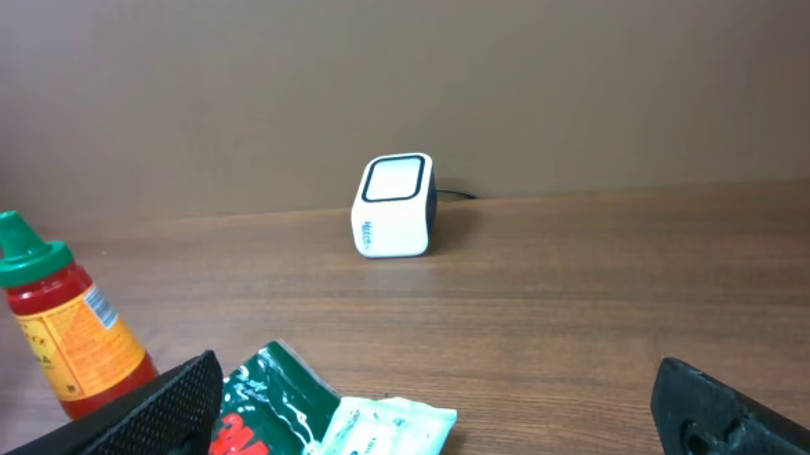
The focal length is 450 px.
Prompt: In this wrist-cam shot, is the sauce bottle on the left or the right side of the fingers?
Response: left

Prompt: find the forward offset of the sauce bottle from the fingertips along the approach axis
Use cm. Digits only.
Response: 16.9

